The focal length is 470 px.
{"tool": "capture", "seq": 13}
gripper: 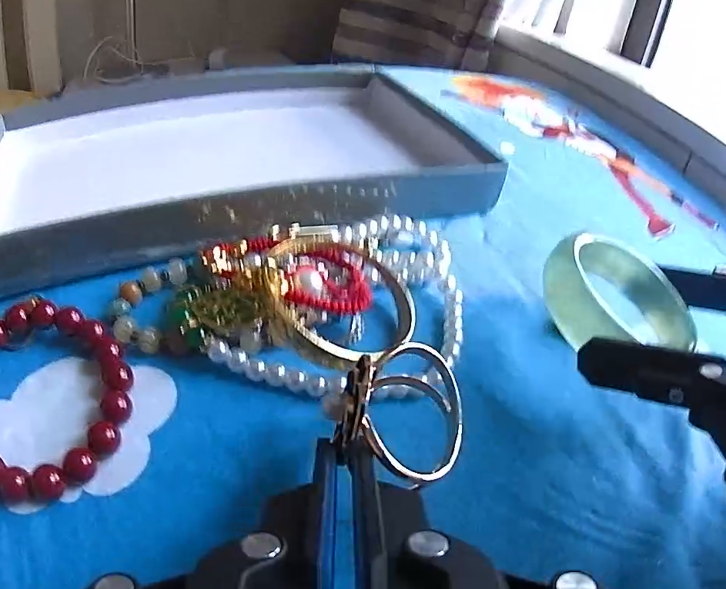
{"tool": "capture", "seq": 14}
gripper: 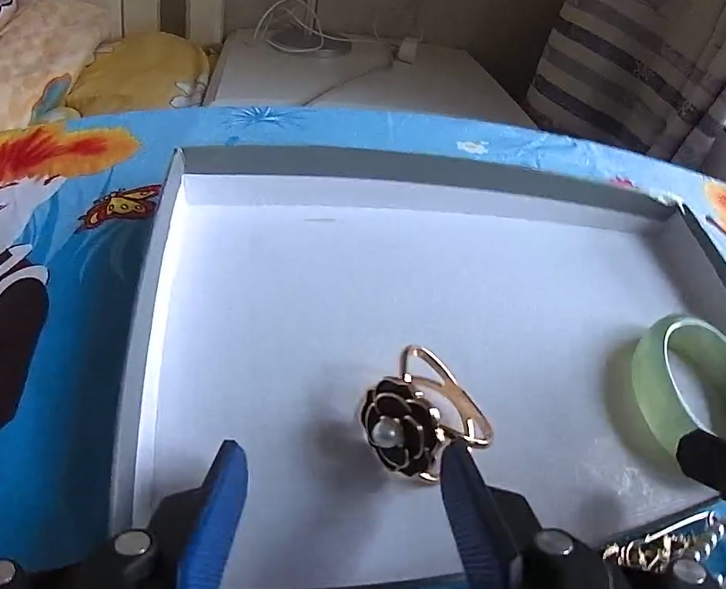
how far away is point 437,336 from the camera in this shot ~17.8 centimeters.
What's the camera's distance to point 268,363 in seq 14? ~15.8 centimeters.
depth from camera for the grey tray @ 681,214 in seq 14 ~24.6 centimeters.
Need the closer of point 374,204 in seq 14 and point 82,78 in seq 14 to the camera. Point 374,204 in seq 14.
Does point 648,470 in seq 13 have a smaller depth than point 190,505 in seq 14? No.
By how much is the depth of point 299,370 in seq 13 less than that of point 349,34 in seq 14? 71.0 centimeters.
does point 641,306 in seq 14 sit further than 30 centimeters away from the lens No.
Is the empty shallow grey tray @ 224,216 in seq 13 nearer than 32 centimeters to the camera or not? Yes.
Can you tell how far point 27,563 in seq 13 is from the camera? ~9.4 centimeters.
